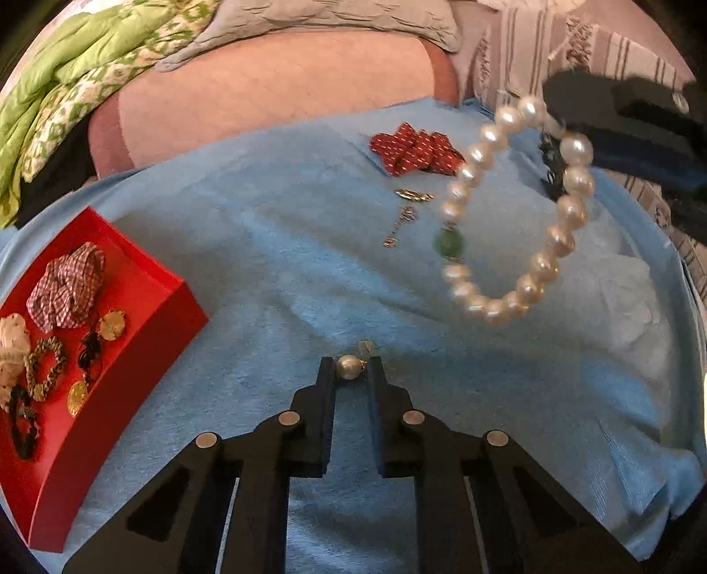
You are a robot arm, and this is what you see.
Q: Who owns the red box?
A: I can't tell from the photo who owns it.
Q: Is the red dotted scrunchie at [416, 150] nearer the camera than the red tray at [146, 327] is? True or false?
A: false
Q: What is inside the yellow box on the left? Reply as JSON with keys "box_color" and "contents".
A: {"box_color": "red, not yellow", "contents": "a checkered scrunchie and several small accessories"}
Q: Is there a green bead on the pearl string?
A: Yes, there is.
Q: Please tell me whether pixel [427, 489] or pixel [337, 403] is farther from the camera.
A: pixel [337, 403]
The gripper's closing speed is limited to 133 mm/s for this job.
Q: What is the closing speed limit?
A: 133 mm/s
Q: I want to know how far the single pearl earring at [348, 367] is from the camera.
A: 0.123 m
